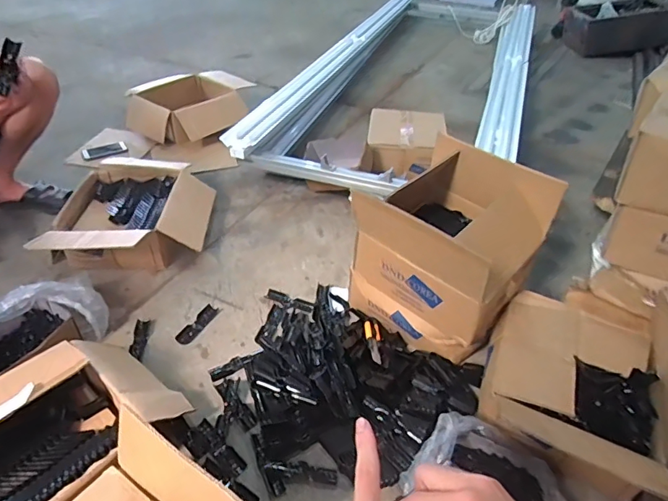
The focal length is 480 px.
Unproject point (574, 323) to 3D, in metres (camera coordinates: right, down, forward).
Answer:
(0.505, 0.153, 1.032)

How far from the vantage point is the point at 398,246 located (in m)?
0.959

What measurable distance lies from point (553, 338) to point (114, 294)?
1033 mm

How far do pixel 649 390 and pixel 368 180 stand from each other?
83.1 cm

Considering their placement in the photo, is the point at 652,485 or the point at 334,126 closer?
the point at 652,485

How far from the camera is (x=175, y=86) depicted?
2.007m

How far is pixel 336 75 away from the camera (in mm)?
2032

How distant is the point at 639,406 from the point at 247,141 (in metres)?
1.180

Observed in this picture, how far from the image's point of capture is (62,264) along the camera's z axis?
1263mm

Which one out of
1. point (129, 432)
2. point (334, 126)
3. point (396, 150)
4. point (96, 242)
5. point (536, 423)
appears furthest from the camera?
point (334, 126)

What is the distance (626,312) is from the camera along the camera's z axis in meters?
1.011

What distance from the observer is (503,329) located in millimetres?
1020

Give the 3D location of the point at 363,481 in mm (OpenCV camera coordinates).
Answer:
(22, 180, 375)

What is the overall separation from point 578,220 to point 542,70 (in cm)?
134.8

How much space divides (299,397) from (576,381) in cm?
51.9

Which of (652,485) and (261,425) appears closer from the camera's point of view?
(652,485)

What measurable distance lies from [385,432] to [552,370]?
337 mm

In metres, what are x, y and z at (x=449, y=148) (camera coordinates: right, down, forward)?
(0.261, -0.233, 1.097)

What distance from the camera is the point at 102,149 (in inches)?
68.72

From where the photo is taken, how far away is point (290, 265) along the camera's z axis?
131.8 cm

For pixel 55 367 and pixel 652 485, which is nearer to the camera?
pixel 652 485

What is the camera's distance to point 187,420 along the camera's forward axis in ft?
3.063

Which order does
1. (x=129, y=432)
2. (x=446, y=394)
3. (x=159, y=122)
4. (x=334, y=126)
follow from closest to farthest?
(x=129, y=432) < (x=446, y=394) < (x=159, y=122) < (x=334, y=126)
